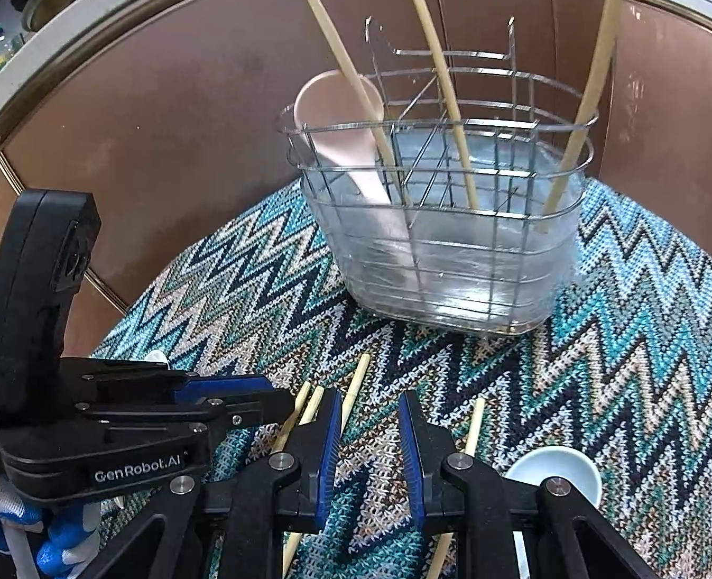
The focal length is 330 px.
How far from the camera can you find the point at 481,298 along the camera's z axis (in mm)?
158

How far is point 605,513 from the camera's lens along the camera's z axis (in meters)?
0.097

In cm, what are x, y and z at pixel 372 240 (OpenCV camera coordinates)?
(0.8, -2.4, 16.0)

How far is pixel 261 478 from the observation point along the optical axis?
0.223 ft

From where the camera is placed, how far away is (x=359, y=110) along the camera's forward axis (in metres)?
0.159

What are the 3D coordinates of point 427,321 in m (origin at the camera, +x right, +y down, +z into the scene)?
(0.043, 0.019, 0.195)

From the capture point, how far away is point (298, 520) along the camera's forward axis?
6.0 centimetres

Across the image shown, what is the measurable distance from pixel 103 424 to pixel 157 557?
66mm

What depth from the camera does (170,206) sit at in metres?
0.337

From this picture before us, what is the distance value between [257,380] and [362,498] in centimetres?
8.9

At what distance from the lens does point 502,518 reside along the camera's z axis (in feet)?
0.170

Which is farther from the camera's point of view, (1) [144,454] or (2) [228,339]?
(2) [228,339]

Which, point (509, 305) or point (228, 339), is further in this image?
point (228, 339)

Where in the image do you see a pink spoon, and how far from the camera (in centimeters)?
(347,136), 16.3 centimeters

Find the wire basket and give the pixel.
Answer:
[457,252]

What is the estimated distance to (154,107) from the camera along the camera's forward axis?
0.842ft

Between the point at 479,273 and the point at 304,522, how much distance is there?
0.127m

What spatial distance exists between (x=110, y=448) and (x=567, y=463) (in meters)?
0.178
